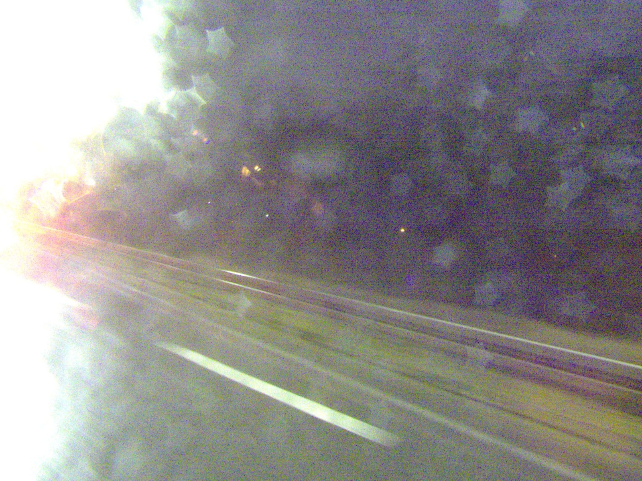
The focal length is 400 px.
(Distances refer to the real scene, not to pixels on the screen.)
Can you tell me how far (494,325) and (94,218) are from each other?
2992 cm

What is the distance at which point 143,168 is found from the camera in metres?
31.5

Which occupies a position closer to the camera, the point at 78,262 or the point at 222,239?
the point at 78,262

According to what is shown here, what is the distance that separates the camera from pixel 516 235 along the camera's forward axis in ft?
42.8

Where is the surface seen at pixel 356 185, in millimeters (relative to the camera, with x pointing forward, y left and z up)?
(17953, -1632, 2386)

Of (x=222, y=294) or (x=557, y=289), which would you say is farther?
(x=557, y=289)

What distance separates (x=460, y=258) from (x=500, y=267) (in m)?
1.59

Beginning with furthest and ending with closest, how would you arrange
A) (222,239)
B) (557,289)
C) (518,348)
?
1. (222,239)
2. (557,289)
3. (518,348)

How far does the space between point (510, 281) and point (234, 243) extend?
14768 mm

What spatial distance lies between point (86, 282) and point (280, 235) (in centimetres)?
1400

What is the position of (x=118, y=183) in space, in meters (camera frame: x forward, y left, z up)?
(34.51, 16.92, 4.56)

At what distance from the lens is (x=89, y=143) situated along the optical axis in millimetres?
19901

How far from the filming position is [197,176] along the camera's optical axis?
11.1m

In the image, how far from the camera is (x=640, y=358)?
294 inches

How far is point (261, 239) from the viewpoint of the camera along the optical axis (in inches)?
822

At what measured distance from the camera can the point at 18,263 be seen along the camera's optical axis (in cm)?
741

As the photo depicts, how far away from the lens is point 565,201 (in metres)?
13.9

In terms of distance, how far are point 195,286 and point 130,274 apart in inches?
105

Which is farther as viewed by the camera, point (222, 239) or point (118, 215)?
point (118, 215)

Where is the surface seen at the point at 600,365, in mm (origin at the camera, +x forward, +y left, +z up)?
(6980, -5184, -2233)

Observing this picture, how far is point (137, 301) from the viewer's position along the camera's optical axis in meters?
8.74

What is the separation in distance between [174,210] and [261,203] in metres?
7.68

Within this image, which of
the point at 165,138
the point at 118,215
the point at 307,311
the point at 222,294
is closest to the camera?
the point at 307,311
